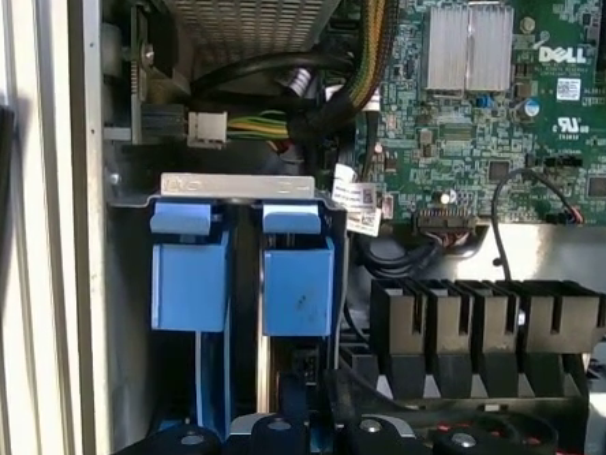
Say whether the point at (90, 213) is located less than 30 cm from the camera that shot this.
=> yes
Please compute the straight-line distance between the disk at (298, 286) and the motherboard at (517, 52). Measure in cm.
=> 21.0
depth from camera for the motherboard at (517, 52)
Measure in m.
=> 0.294
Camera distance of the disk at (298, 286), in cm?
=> 16.0
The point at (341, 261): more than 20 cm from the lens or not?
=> no
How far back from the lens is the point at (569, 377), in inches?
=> 9.5
